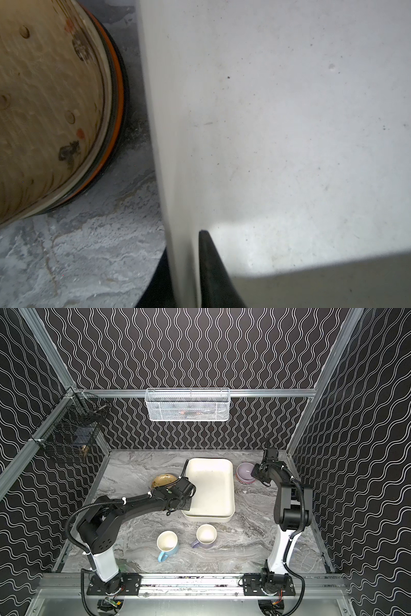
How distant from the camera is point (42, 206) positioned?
9.8 cm

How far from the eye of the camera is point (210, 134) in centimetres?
13.2

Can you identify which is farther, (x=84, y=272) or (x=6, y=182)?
(x=84, y=272)

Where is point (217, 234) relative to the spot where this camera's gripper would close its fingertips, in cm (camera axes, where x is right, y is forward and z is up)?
(1.7, 3.6, -1.0)

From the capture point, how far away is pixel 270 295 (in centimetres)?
13.4

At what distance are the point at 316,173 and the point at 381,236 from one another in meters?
0.062

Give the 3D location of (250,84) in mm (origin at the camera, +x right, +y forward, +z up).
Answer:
(34, 133, 51)

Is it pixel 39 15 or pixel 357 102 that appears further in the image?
pixel 357 102

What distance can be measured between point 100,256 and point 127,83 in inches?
4.97

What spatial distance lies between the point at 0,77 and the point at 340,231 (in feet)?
0.844

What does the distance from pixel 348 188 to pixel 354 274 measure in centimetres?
5.7

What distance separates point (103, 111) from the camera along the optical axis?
0.104 m

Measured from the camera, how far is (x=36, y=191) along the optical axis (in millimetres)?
104

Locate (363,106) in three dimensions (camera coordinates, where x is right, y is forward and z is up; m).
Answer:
(0.117, 0.137, 0.034)

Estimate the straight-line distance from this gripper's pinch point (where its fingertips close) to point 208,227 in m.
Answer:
0.037

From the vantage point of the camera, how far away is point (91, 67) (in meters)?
0.106

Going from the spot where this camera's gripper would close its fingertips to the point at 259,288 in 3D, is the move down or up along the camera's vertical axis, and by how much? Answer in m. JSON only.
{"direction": "down", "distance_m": 0.045}

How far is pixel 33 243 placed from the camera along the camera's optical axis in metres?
0.130

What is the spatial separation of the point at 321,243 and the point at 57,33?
229mm

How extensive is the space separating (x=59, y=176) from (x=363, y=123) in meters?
0.217

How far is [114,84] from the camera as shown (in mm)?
104

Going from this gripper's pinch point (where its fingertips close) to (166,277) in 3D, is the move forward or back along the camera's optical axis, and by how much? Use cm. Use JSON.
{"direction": "back", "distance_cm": 2.8}

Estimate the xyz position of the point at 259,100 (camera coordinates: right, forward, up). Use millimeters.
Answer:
(41, 134, 39)

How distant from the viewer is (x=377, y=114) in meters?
0.138

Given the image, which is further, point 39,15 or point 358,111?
point 358,111
